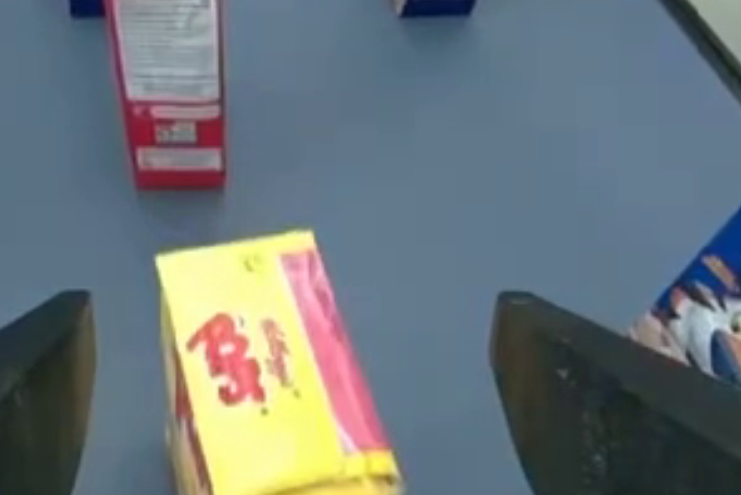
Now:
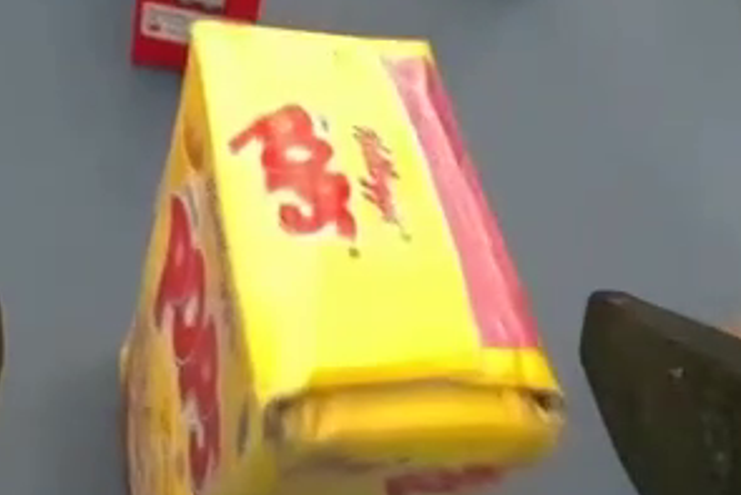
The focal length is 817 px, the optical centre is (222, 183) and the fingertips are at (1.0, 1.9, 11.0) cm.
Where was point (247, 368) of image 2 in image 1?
[212, 489]
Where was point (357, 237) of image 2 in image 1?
[266, 400]
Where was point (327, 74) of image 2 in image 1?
[243, 281]
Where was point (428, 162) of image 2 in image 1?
[308, 335]
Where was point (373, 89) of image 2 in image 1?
[273, 286]
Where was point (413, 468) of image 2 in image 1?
out of view
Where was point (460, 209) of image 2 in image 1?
[329, 363]
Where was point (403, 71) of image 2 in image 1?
[293, 265]
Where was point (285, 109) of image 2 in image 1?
[217, 316]
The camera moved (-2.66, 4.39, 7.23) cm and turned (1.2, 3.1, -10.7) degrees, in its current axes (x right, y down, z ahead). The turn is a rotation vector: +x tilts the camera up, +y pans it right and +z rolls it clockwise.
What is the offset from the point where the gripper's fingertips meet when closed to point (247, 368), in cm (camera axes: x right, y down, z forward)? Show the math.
Match in image 1: (212, 489)
Lens distortion: small
Corrected for the turn = (212, 489) rotated by (-1.2, -3.1, 10.7) degrees = (109, 498)
Parallax in x = 109 - 247 = -138 px
Pixels from centre = 109 - 222 = -113 px
Depth = (focal length · move right - pixels from centre · move ahead) / parallax = (817 · (-2.66) - (-113) · 7.23) / (-138) = (-2173.22 - (-816.99)) / (-138) = -1356.23 / (-138) = 9.8 cm
Right of the camera = (x - centre x) · depth / focal length = (247 - 222) · 9.8 / 817 = 0.3 cm
Down from the camera = (y - centre y) · depth / focal length = (368 - 183) · 9.8 / 817 = 2.2 cm
Offset = (right, down, depth) - fingertips = (0.3, 2.2, 9.8) - (1.0, 1.9, 11.0) = (-0.7, 0.3, -1.2) cm
Between the fingers? yes
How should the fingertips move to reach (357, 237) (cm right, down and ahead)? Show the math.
Match in image 1: (266, 400)
Lens distortion: small
Corrected for the turn = (266, 400) rotated by (-1.2, -3.1, 10.7) degrees = (179, 419)
Parallax in y = 419 - 237 = 182 px
Pixels from centre = 419 - 183 = 236 px
Depth = (focal length · move down - pixels from centre · move ahead) / parallax = (817 · 4.39 - 236 · 7.23) / 182 = (3586.63 - 1706.28) / 182 = 1880.35 / 182 = 10.3 cm
Right of the camera = (x - centre x) · depth / focal length = (357 - 222) · 10.3 / 817 = 1.7 cm
Down from the camera = (y - centre y) · depth / focal length = (237 - 183) · 10.3 / 817 = 0.7 cm
Offset = (right, down, depth) - fingertips = (1.7, 0.7, 10.3) - (1.0, 1.9, 11.0) = (0.7, -1.2, -0.7) cm
Between the fingers? maybe
